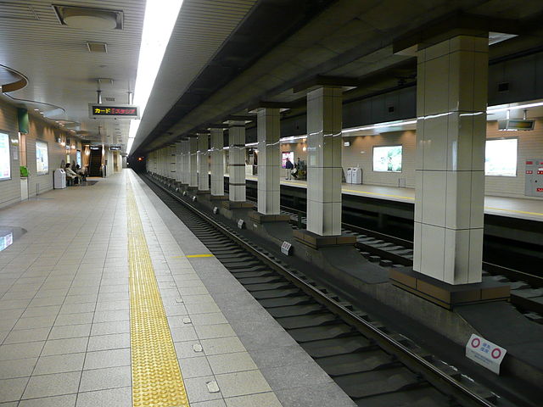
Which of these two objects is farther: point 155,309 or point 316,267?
point 316,267

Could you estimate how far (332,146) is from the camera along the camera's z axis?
7.88m

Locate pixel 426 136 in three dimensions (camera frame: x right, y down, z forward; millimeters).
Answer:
(1775, -763, 5004)

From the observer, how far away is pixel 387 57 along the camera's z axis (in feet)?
20.0

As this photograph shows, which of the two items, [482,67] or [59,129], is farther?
[59,129]

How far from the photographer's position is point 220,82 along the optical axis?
32.2 feet

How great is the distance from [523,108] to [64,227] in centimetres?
1156

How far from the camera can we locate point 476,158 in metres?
4.69

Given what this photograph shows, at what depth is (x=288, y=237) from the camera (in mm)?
9664

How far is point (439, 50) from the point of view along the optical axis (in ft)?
15.5

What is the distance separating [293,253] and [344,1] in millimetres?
4996

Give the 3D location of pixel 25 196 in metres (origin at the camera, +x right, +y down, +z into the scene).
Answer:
(-9.86, -0.29, 17.53)

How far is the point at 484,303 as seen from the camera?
4.56 m

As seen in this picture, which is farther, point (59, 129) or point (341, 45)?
point (59, 129)

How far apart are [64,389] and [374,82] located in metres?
8.84

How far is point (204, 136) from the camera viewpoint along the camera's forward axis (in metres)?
19.9

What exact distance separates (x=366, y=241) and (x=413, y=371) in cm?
699

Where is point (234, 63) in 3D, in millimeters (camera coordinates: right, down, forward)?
(-667, -2538, 7891)

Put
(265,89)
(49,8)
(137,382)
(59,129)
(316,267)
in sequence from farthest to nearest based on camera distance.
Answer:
(59,129) > (265,89) > (316,267) > (49,8) > (137,382)

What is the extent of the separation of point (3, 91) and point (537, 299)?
1329 centimetres

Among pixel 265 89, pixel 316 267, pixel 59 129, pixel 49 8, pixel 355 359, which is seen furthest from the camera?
pixel 59 129

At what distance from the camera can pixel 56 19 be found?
5.80 metres

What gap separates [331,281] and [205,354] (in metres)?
3.47
